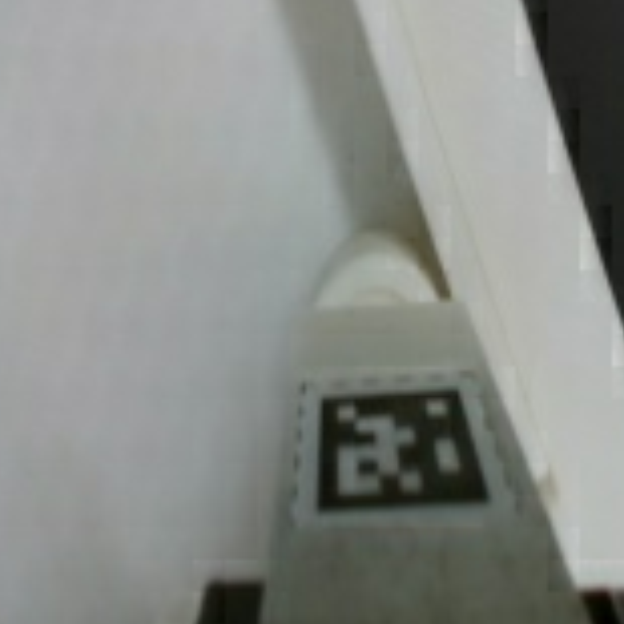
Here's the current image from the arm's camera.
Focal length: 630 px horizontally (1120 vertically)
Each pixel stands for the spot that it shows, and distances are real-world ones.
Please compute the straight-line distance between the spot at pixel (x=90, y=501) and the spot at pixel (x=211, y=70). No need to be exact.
0.07 m

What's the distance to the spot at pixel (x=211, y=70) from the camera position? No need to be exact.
0.15 m

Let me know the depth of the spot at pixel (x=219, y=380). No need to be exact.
0.16 m

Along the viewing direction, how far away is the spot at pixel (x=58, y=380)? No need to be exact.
0.17 m

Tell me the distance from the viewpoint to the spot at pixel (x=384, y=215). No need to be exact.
0.15 m

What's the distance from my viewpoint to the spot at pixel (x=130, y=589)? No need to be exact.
0.17 m

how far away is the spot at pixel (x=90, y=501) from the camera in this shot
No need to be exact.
0.17 m

